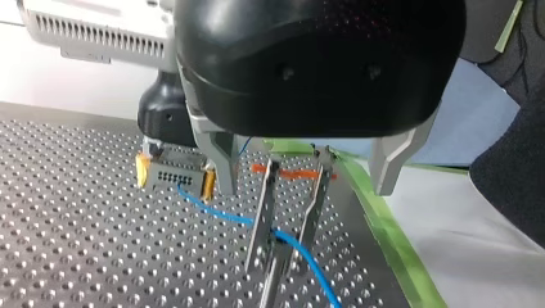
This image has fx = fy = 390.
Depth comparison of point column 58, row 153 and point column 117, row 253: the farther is point column 58, row 153.
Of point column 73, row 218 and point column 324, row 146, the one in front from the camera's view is point column 73, row 218.
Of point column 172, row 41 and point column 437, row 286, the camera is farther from point column 437, row 286.
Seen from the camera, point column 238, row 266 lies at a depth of 0.36 m.
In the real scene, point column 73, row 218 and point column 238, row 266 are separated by 0.16 m, point to point.
